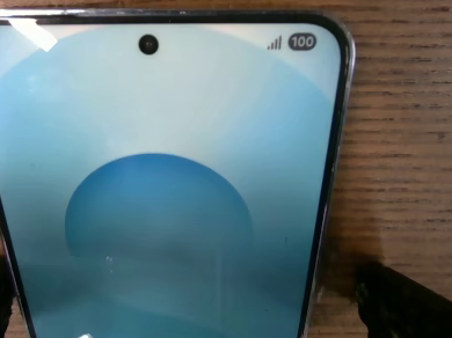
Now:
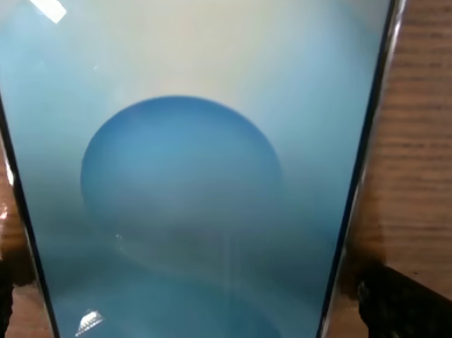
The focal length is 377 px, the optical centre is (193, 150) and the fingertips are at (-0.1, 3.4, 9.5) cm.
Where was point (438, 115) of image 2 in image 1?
[395, 163]
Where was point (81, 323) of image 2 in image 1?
out of view
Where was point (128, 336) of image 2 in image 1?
out of view
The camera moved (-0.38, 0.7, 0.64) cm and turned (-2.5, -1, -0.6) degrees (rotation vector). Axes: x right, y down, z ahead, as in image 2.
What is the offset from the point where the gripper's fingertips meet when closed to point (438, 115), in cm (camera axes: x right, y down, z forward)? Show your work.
Same point in image 1: (395, 163)
Lens distortion: small
Without the rotation = (395, 163) rotated by (2.5, 1, 0.6) degrees = (403, 149)
Parallax in x = 403 - 438 = -35 px
Pixels from centre = 403 - 193 = 210 px
Depth = (focal length * move right - pixels from centre * move ahead) / parallax = (377 * (-0.38) - 210 * 0.64) / (-35) = (-143.26 - 134.4) / (-35) = -277.66 / (-35) = 7.9 cm
Right of the camera = (x - centre x) * depth / focal length = (438 - 193) * 7.9 / 377 = 5.1 cm
Down from the camera = (y - centre y) * depth / focal length = (115 - 150) * 7.9 / 377 = -0.7 cm
From the fingertips = (right, down, depth) - fingertips = (5.1, -0.7, 7.9) - (-0.1, 3.4, 9.5) = (5.2, -4.1, -1.6) cm
Between the fingers? no
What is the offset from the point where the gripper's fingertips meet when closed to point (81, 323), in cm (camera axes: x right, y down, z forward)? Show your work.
Same point in image 1: out of view, so can't triangulate
Estimated depth ~ 9.5 cm
Right of the camera = (x - centre x) * depth / focal length = (81 - 193) * 9.5 / 377 = -2.8 cm
Down from the camera = (y - centre y) * depth / focal length = (323 - 150) * 9.5 / 377 = 4.4 cm
From the fingertips = (right, down, depth) - fingertips = (-2.8, 4.4, 9.5) - (-0.1, 3.4, 9.5) = (-2.7, 1.0, 0.0) cm
Between the fingers? maybe
